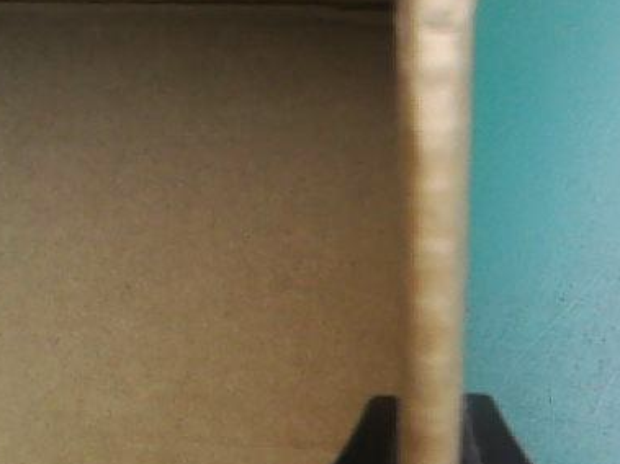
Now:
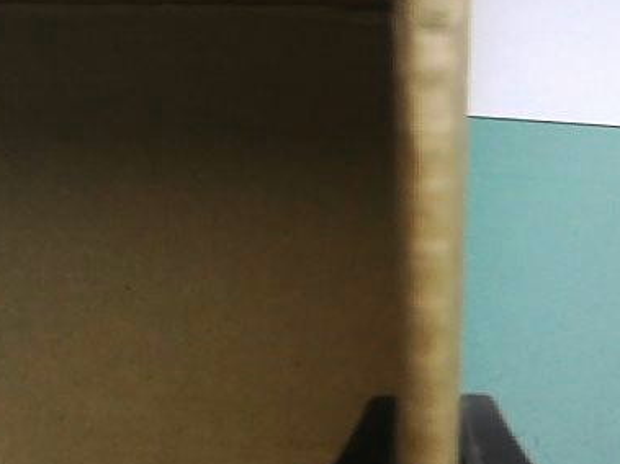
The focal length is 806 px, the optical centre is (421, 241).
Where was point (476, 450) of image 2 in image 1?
on the gripper
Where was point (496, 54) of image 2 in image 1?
out of view
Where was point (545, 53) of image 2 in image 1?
out of view
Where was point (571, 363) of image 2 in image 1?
out of view
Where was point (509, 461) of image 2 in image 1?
on the gripper
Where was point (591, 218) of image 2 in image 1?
out of view
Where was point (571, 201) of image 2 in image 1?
out of view
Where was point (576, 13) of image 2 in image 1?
out of view
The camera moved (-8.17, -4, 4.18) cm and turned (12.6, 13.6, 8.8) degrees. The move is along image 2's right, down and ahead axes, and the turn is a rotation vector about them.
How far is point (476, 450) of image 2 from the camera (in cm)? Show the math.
In image 1: it moves with the camera, so can't triangulate
Estimated depth ≈ 9.9 cm
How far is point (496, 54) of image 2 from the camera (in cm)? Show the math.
In image 1: out of view, so can't triangulate
Estimated depth ≈ 57.4 cm
